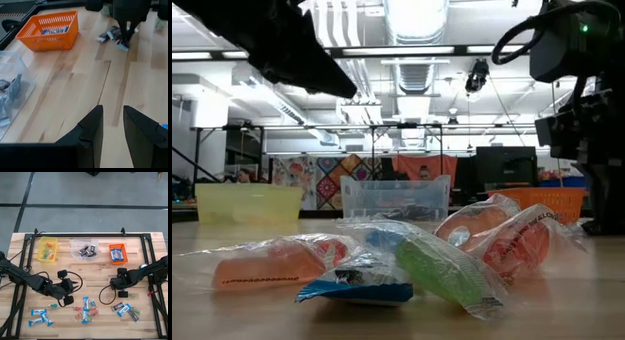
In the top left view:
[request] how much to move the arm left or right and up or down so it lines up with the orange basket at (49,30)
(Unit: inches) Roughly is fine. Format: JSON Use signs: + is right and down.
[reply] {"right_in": -7, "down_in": -2}
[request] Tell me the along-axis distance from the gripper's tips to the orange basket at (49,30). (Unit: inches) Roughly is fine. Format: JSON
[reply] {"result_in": 16}
